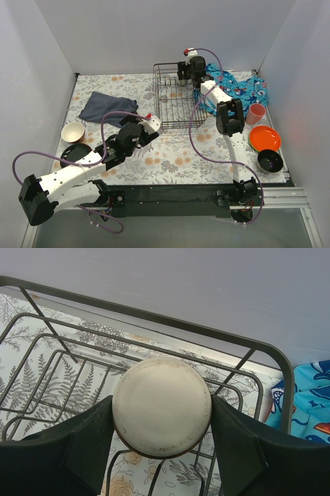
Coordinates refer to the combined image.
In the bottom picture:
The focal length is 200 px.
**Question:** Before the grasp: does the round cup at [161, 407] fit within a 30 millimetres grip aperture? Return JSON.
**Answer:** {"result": false}

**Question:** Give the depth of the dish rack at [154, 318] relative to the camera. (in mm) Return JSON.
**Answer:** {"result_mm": 149}

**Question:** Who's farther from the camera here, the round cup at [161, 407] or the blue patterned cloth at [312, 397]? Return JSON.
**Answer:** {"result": "blue patterned cloth"}

